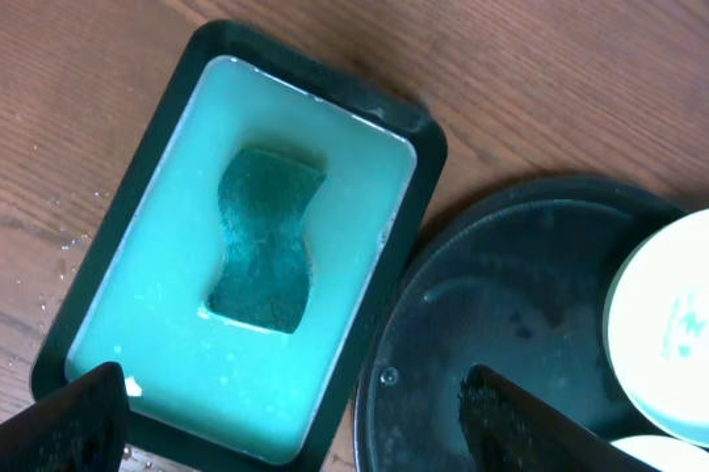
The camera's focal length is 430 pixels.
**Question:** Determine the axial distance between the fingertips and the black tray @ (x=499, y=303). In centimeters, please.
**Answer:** 20.3

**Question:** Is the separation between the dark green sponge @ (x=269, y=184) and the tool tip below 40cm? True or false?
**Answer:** True

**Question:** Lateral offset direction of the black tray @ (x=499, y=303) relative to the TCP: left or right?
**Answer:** right

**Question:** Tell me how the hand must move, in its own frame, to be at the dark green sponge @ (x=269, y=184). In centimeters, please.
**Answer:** left by 1.6, down by 2.2, forward by 20.0

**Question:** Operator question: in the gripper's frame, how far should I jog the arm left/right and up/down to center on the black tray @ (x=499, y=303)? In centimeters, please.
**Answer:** right by 15.9, down by 11.9

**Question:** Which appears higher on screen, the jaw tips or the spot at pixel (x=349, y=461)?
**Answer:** The jaw tips

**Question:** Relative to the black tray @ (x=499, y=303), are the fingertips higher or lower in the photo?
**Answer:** Lower

